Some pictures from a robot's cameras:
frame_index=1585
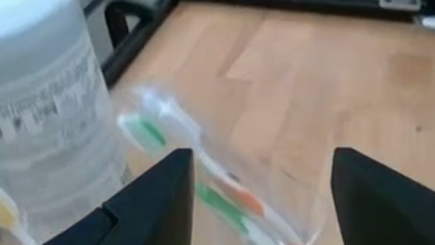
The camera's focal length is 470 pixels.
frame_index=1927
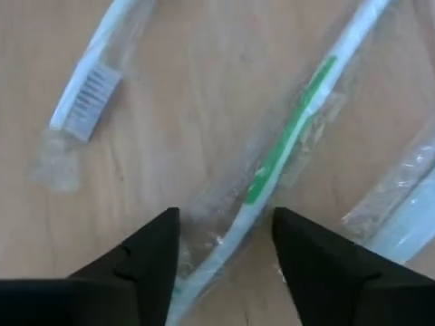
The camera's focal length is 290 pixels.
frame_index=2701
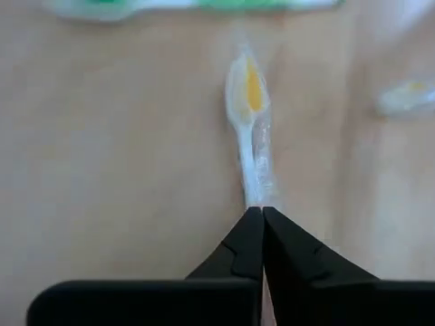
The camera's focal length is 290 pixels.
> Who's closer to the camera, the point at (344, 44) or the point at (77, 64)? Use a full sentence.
Between the point at (344, 44) and the point at (77, 64), the one closer to the camera is the point at (77, 64).
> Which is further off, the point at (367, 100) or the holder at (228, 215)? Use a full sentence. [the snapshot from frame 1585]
When the point at (367, 100) and the holder at (228, 215) are compared by camera distance, the farther is the point at (367, 100).
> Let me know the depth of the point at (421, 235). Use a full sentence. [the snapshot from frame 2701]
The camera is separated from the point at (421, 235) by 13.5cm.
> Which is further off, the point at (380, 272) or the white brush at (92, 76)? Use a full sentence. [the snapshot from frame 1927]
From the camera's viewpoint, the farther of the point at (380, 272) and the white brush at (92, 76) is the white brush at (92, 76).
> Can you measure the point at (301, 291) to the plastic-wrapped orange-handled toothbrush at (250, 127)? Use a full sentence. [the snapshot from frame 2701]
Going straight from the point at (301, 291) to the plastic-wrapped orange-handled toothbrush at (250, 127) covers 8.0cm.
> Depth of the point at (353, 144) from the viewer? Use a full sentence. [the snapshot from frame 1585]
The point at (353, 144) lies at roughly 44.4cm from the camera.
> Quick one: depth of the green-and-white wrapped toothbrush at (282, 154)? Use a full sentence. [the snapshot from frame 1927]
Relative to the camera, the green-and-white wrapped toothbrush at (282, 154) sits at a depth of 10.3cm.
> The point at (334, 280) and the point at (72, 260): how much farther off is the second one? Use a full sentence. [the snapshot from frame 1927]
Compared with the point at (334, 280), the point at (72, 260) is farther from the lens by 3.3cm.
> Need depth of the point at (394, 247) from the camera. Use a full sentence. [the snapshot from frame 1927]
Looking through the camera, the point at (394, 247) is about 9.8cm away.
